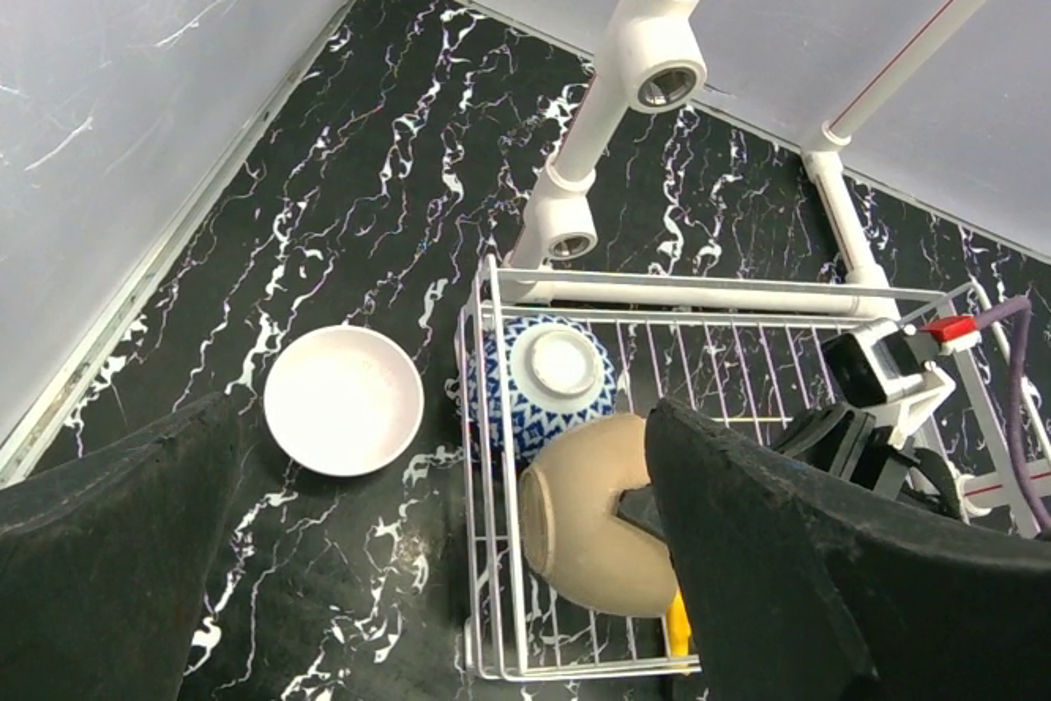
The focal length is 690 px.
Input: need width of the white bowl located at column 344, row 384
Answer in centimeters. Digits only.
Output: 11.0
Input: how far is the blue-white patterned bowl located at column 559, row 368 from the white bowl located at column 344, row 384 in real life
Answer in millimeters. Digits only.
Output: 165
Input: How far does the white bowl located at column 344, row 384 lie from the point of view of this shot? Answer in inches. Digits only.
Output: 20.5
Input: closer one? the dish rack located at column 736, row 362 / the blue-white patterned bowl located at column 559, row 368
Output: blue-white patterned bowl
